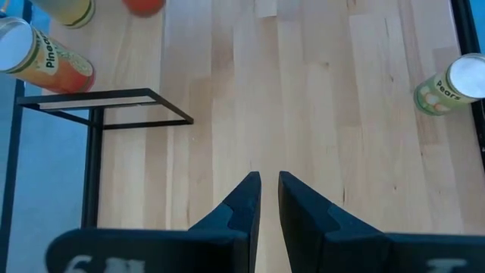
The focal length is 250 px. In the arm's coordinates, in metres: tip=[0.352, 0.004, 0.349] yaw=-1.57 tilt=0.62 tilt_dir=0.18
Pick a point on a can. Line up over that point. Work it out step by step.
Can: pixel (38, 61)
Where the gripper would land: (274, 199)
Gap right in the image ≈ -0.275 m
Gap up in the image ≈ 0.155 m
Image right, in the arm's axes = (cos(yaw), sin(yaw)) = (cos(-1.57), sin(-1.57)) = (0.001, -1.000)
Image up, in the arm's axes = (-sin(yaw), cos(yaw)) = (1.000, 0.001)
Move = gap right × image right + gap up × image up = -0.275 × (0.001, -1.000) + 0.155 × (1.000, 0.001) = (0.155, 0.275) m
New position = tip + move = (0.352, 0.004) + (0.155, 0.275) = (0.507, 0.279) m
Distance to move = √(0.155² + 0.275²) = 0.316 m
Already lined up (within 0.02 m)? 0.316 ≥ 0.02, so no
